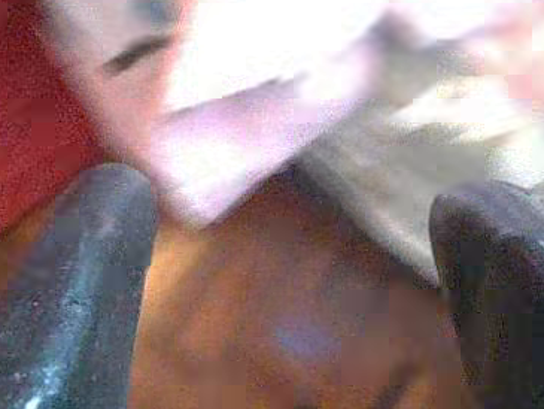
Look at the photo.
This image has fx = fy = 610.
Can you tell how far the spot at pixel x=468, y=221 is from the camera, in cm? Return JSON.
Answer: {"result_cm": 9.2}
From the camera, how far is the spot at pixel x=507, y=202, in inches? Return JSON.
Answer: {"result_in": 3.5}
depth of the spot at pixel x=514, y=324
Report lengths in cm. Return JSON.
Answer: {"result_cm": 7.8}
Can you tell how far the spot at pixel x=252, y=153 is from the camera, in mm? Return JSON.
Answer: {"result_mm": 310}
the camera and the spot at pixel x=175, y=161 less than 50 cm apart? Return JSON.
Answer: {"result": true}
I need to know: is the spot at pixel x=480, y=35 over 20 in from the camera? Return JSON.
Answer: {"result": false}
